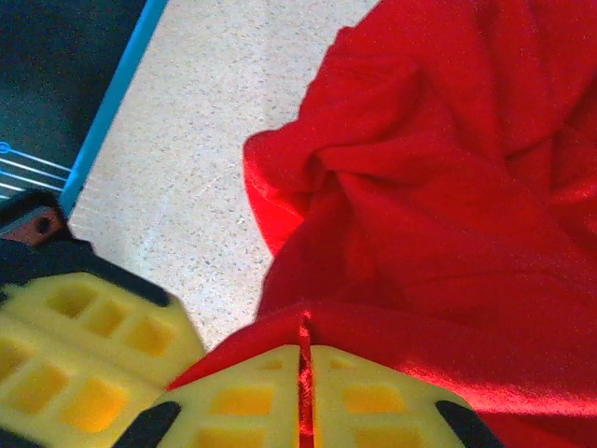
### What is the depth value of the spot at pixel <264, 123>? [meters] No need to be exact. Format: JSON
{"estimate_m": 0.37}

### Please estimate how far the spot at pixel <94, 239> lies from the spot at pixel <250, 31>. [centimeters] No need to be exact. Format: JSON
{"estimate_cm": 34}

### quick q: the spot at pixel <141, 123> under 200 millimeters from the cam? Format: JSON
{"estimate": false}

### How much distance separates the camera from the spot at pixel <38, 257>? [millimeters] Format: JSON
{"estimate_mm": 100}

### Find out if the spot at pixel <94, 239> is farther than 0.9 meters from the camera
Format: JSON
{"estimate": false}

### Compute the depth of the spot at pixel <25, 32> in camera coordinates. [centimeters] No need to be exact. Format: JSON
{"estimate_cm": 50}

